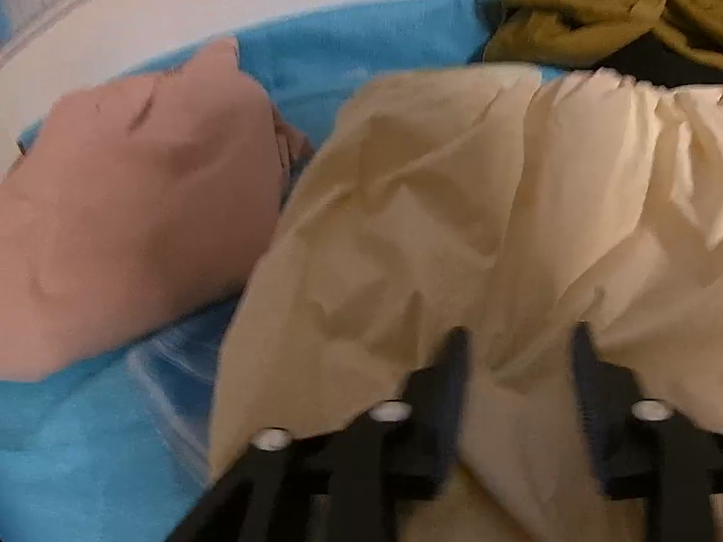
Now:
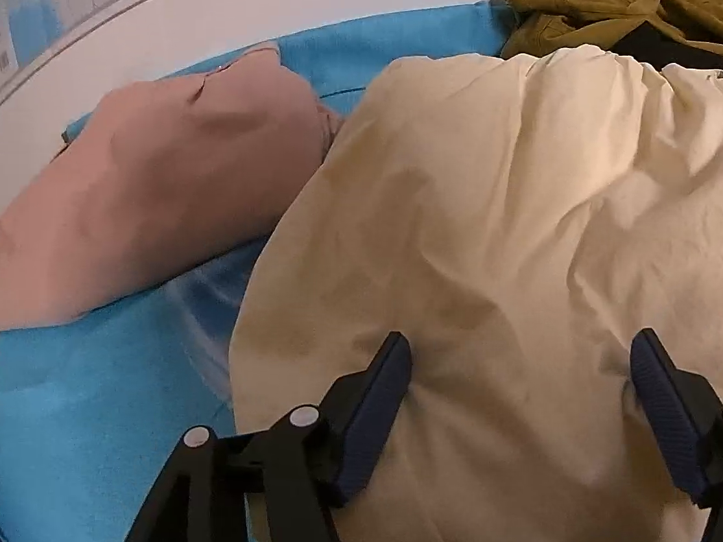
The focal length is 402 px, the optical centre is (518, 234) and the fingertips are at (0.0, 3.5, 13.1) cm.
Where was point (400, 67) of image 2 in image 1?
[388, 84]
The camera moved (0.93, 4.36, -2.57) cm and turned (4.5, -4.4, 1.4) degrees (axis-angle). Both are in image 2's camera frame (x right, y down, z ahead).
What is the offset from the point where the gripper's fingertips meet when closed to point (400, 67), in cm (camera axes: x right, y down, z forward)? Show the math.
Same point in image 1: (388, 84)
Lens distortion: too large to triangulate
Depth by eye: about 19.3 cm
Right of the camera: about -6.2 cm
Down from the camera: about -8.8 cm
Offset = (right, down, depth) - fingertips = (-6.2, -8.8, 19.3) - (0.0, 3.5, 13.1) = (-6.2, -12.3, 6.2) cm
Between the fingers? no
